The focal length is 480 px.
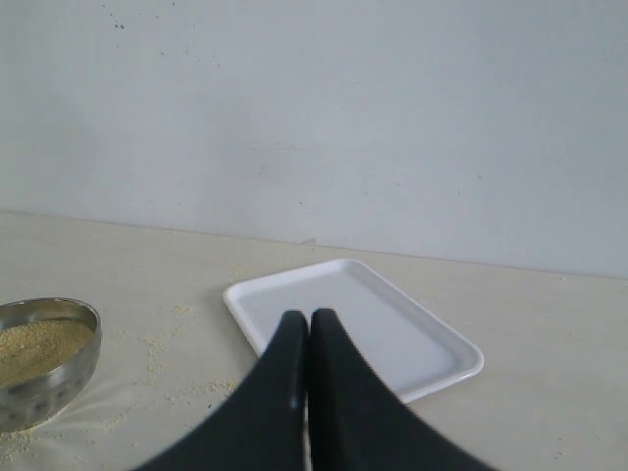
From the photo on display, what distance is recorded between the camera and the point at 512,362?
0.473 m

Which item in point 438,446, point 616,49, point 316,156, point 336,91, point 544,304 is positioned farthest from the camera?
point 316,156

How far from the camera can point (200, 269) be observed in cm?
66.7

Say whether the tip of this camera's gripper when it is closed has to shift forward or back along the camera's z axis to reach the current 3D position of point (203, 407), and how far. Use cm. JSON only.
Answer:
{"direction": "forward", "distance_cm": 30.3}

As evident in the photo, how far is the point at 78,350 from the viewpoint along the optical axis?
0.426 m

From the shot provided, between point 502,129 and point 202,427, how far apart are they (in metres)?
0.591

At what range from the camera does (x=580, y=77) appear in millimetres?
544

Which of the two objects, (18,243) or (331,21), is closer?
(331,21)

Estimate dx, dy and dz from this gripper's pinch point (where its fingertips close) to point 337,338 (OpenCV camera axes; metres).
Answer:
(0.006, -0.007, -0.021)

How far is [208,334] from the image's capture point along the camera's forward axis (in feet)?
1.719

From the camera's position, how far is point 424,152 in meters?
0.627

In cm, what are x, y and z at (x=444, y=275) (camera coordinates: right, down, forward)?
(17.7, 8.0, 64.2)

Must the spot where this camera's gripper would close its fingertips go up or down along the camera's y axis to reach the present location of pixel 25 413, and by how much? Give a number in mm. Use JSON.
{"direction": "down", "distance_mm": 118}

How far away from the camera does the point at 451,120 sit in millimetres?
601

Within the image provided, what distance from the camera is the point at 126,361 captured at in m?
0.483

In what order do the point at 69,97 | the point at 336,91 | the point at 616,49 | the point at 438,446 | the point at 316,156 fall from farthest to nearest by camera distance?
the point at 69,97 → the point at 316,156 → the point at 336,91 → the point at 616,49 → the point at 438,446

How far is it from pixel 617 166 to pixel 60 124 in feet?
2.570

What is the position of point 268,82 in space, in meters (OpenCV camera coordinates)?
(-0.058, -0.176, 0.646)

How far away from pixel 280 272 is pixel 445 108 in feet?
0.984

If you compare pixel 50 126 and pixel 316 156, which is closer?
pixel 316 156

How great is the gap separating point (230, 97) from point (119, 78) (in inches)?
6.81

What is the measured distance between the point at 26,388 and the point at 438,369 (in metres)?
0.347

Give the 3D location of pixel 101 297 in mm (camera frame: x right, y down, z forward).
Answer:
(-259, 102, 600)

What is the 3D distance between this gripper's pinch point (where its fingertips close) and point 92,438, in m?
0.356

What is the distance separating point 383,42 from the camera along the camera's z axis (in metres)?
0.585

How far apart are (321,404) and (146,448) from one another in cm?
35.7

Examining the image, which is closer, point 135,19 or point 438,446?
point 438,446
